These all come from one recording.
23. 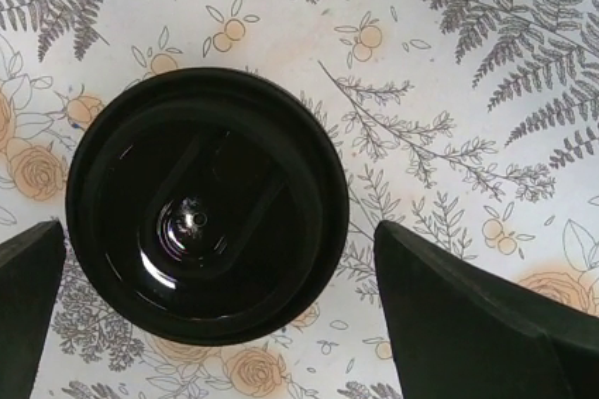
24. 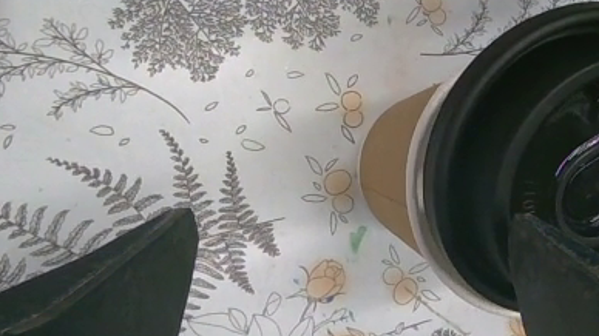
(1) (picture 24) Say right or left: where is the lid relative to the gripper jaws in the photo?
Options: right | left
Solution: right
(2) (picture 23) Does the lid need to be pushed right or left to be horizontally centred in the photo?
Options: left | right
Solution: right
